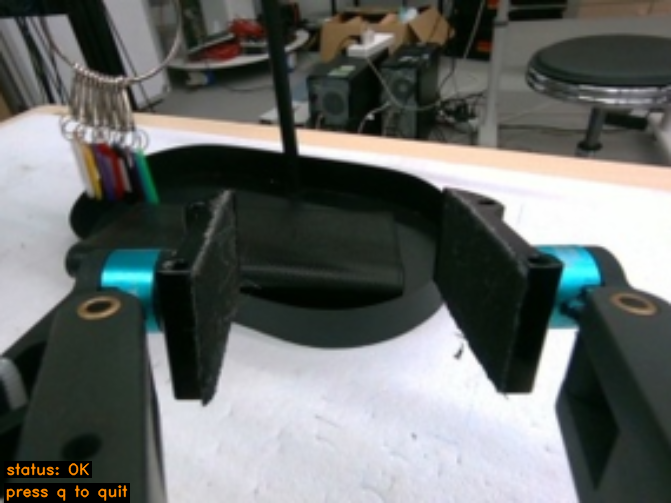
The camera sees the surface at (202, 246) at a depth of 8.8 centimeters.
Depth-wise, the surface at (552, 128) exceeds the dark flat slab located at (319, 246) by 159.9 centimeters.
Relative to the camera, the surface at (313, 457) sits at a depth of 20.0 centimeters.
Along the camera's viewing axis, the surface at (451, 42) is 249.7 centimeters out.
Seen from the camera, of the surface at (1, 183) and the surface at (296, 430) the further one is the surface at (1, 183).
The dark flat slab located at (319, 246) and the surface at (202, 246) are 17.8 centimeters apart.
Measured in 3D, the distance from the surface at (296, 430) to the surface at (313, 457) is 1.6 centimeters.
